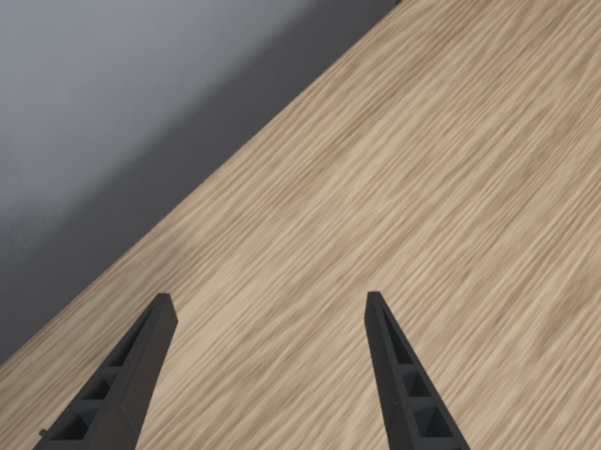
Prompt: If I'm looking through this camera, how far away is point (568, 361) (cm)? Tell me briefly.
Response: Roughly 20.5 centimeters.

Prompt: Point (447, 325) is less than 50 centimeters from camera, true? Write 1 for yes and 0 for no.
Response: 1

Prompt: Give me the depth of point (203, 228). In cm, please. Tell me briefly.
Response: Looks like 24.4 centimeters.

